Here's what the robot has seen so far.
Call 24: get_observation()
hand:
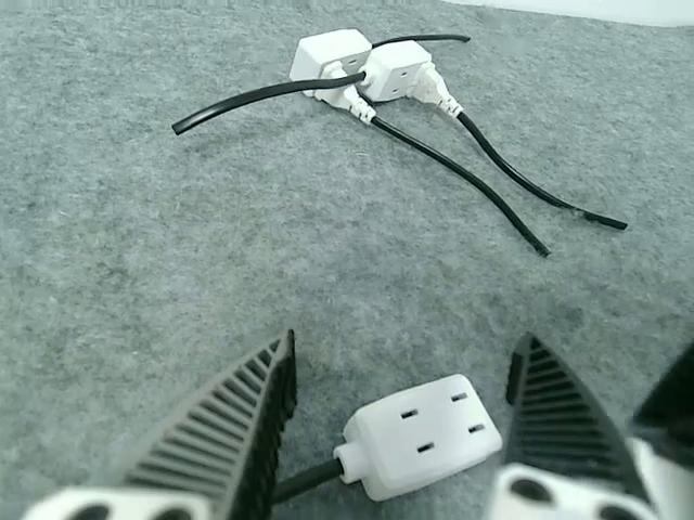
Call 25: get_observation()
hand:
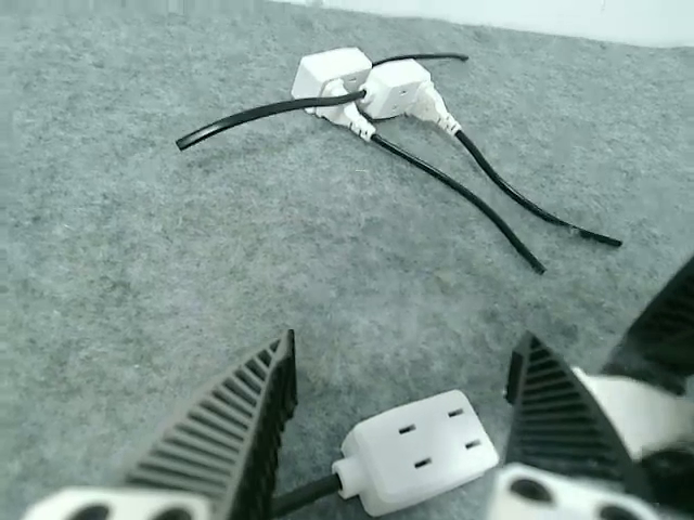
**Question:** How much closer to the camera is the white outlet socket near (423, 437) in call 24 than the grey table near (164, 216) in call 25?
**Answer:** 6 cm.

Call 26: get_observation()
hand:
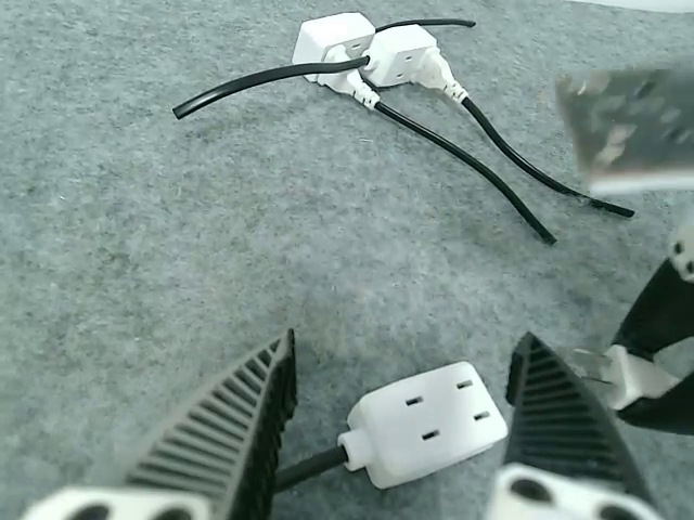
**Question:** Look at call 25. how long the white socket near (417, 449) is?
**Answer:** Around 6 cm.

